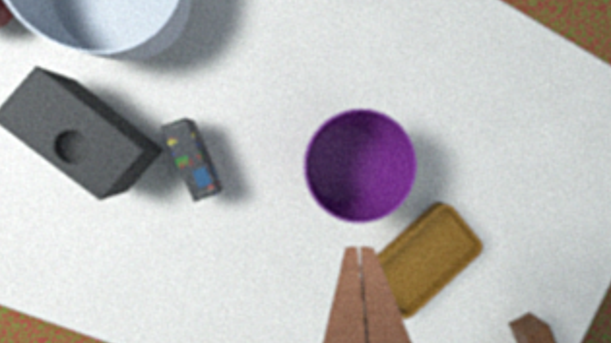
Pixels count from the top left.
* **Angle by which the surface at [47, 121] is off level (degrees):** 0
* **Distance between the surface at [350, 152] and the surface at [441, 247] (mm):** 149
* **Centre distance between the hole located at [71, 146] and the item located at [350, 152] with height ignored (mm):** 240
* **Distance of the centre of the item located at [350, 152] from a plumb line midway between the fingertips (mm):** 49
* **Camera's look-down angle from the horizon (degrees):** 84
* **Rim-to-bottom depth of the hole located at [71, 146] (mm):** 12
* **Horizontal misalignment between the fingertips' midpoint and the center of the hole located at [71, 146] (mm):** 200
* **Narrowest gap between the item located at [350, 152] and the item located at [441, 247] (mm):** 56
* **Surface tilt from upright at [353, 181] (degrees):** 90
